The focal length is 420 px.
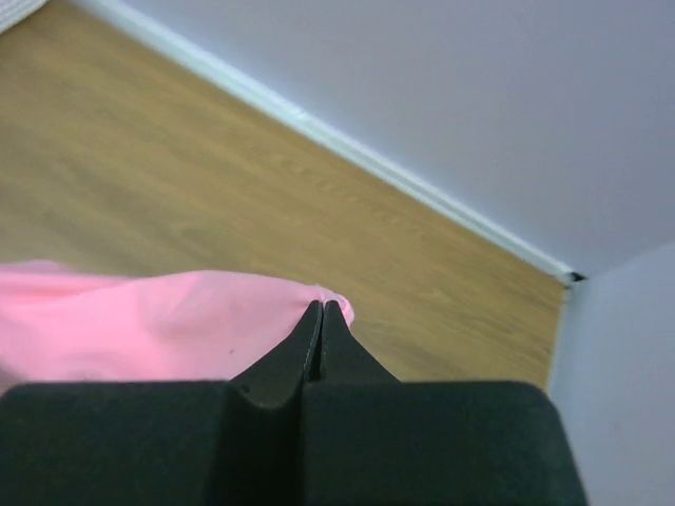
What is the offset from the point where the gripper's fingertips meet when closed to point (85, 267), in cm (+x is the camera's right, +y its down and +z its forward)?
(-29.3, -0.6, 33.6)

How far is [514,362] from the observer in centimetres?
60.0

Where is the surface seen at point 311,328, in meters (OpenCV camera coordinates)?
(-0.008, 0.020, 0.115)

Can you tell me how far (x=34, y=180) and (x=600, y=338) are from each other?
2.587 ft

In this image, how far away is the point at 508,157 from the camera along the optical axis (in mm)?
591

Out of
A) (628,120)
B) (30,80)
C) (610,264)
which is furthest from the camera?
(610,264)

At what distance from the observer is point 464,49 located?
0.498 m

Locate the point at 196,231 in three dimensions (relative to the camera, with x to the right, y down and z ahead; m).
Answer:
(-0.186, -0.032, 0.543)

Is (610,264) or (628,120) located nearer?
(628,120)

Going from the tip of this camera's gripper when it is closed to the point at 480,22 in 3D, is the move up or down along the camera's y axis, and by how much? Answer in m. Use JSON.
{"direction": "up", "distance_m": 0.284}

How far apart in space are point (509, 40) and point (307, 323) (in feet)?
1.585

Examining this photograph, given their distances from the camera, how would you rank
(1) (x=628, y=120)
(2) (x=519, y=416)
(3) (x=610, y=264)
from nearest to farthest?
(2) (x=519, y=416) < (1) (x=628, y=120) < (3) (x=610, y=264)

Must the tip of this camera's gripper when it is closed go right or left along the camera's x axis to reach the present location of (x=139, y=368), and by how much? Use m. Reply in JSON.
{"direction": "left", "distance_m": 0.106}

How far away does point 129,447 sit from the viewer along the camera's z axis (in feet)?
0.103

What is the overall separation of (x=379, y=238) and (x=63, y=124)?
1.498ft

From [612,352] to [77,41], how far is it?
884 millimetres

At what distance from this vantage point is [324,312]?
132mm

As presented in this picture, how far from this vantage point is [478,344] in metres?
0.595

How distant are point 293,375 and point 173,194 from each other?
0.527m

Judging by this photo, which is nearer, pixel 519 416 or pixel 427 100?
pixel 519 416

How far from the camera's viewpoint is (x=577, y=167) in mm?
556

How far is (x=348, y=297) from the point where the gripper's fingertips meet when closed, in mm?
419

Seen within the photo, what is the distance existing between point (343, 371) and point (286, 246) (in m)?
0.493

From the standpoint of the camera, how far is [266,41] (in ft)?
1.987

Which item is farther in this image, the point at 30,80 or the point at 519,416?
the point at 30,80

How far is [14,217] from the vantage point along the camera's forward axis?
1.590 ft

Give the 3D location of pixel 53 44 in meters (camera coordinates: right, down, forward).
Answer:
(-0.412, -0.304, 0.593)
